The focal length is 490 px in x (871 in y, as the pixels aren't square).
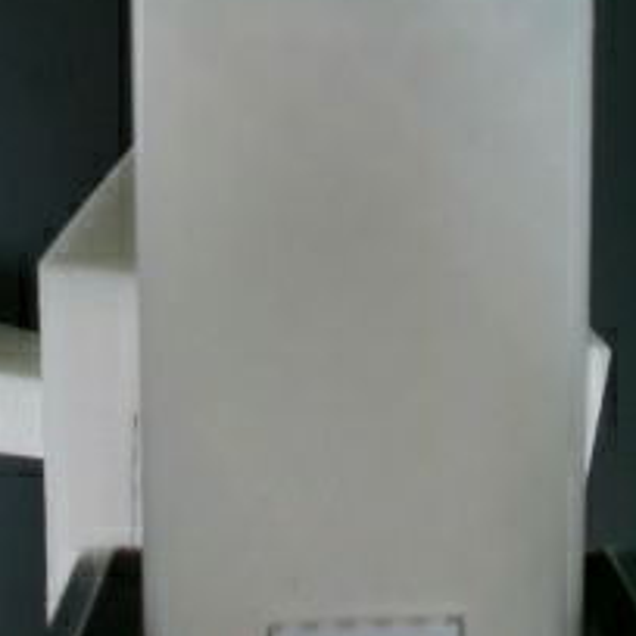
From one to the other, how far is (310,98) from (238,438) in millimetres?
27

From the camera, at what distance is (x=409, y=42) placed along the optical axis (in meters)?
0.063

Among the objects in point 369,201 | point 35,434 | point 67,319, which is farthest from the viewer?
point 35,434

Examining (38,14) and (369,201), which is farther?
(38,14)

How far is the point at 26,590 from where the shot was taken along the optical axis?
0.810 feet

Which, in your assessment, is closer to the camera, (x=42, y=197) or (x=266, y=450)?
(x=266, y=450)

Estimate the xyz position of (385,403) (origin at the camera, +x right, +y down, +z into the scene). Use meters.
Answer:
(0.009, 0.006, 0.066)

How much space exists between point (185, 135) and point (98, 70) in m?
0.171

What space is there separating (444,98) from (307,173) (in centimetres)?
1.9

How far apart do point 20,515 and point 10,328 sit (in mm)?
55

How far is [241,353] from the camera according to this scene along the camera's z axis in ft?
0.213

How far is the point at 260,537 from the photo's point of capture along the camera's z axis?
6.7cm

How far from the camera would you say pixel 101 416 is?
12.2 cm

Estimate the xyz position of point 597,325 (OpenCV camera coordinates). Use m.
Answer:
(0.147, 0.002, 0.259)

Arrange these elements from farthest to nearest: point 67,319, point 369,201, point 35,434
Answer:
point 35,434 → point 67,319 → point 369,201

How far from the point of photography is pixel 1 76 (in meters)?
0.205

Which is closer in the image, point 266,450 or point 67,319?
point 266,450

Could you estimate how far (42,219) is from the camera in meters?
0.217

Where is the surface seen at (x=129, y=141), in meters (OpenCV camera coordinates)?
(-0.082, -0.043, 0.215)

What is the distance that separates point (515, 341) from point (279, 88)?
0.037m

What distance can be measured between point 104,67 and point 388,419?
0.611ft

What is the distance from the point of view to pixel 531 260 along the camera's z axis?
0.065 metres

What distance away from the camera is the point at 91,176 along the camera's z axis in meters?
0.216
